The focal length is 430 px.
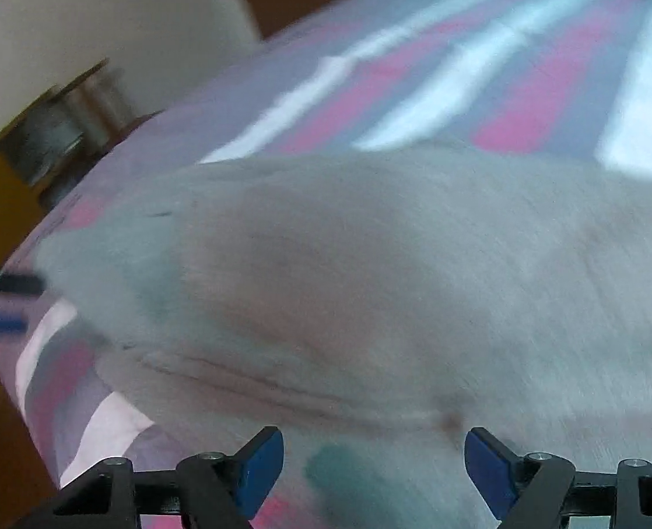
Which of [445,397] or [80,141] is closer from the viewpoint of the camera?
[445,397]

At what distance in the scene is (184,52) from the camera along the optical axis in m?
2.064

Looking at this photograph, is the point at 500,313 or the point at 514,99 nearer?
the point at 500,313

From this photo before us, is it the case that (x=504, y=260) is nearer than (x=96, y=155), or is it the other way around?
(x=504, y=260)

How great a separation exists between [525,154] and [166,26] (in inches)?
89.64

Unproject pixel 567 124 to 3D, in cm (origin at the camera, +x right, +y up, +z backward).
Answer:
(17.4, 11.2, -27.7)

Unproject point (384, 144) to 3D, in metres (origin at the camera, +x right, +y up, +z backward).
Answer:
(0.045, 0.098, -0.341)

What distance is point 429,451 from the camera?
156mm

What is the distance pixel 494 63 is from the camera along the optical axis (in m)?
0.386

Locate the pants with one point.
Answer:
[463,277]

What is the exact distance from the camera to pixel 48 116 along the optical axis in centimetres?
160.2

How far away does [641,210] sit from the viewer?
0.192 m

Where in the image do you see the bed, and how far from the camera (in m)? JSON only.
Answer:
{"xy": [522, 80], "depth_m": 0.344}

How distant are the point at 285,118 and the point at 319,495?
1.325 feet

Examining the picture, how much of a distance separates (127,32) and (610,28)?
214.4cm

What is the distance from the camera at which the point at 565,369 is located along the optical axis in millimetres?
157

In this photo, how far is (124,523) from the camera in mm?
59

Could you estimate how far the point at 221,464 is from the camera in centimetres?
9.1

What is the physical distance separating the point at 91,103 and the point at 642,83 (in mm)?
2086
